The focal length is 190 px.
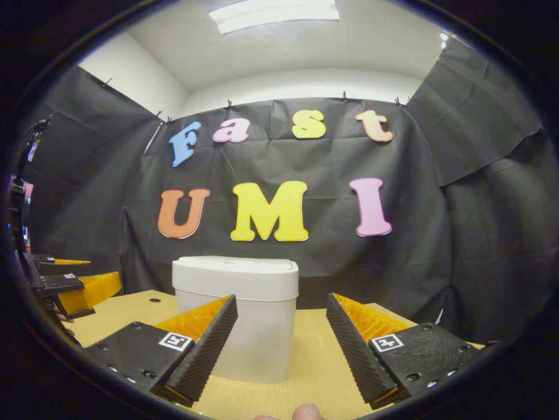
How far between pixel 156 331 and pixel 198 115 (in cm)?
148.3

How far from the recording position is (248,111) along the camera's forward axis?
1.062 metres

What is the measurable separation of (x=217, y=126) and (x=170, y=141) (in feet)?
1.234

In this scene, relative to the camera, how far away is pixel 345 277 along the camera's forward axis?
2.313 feet

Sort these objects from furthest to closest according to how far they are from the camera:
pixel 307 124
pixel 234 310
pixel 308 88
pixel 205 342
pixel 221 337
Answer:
pixel 308 88 > pixel 307 124 > pixel 234 310 > pixel 221 337 > pixel 205 342

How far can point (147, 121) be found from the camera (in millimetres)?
1013

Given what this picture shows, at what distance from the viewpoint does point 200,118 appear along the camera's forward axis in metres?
1.116

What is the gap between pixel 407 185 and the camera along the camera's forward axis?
0.726 m

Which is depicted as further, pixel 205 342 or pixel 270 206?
pixel 270 206

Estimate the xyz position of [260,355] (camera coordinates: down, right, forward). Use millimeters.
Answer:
(243, -31, 194)

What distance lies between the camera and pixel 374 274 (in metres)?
0.690

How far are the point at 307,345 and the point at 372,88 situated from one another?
6.372 ft

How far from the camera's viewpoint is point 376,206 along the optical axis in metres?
0.741

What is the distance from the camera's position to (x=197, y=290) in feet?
0.704

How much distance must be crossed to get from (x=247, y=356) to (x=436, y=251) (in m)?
0.901

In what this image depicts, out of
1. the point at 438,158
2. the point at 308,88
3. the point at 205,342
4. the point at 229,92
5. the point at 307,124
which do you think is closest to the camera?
the point at 205,342

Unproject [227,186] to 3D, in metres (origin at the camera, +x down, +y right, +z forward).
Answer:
(-0.131, -0.260, 0.898)

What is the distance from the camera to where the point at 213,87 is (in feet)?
5.200

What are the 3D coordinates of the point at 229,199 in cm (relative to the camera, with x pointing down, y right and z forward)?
(-5.7, -24.1, 87.7)

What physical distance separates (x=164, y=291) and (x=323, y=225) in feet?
2.991

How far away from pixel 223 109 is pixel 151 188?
2.553 feet

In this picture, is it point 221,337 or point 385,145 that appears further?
point 385,145

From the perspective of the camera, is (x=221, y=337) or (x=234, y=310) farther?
(x=234, y=310)
